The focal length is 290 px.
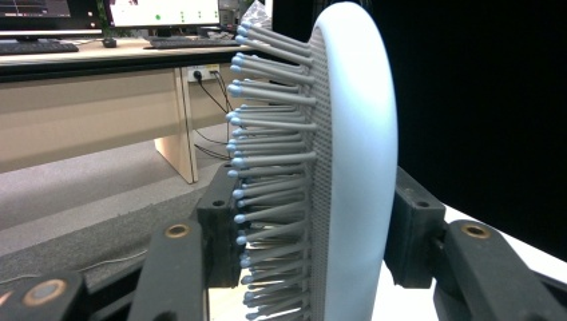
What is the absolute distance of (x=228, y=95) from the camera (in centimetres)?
164.4

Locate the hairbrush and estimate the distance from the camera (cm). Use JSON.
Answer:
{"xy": [334, 166], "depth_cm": 6.8}

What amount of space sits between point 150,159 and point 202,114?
62.7 cm

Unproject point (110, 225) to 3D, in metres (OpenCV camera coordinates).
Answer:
(-0.828, 0.307, 1.380)

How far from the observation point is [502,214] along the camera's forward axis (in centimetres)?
94.5

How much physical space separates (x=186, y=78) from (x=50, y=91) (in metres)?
0.55

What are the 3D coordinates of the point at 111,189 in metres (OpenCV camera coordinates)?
(-0.978, 0.160, 1.642)

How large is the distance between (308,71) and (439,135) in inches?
41.58

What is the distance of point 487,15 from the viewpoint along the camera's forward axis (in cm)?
81.7

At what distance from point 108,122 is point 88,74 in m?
0.61

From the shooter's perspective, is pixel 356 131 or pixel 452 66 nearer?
pixel 356 131

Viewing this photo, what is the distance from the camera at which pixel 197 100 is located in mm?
1549

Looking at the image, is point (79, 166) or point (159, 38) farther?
point (79, 166)

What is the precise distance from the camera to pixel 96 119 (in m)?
1.29

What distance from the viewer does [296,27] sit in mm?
1234

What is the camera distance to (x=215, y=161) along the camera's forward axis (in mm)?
1968

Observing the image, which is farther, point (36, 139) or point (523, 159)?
point (36, 139)

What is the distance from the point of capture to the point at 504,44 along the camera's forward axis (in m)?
0.81
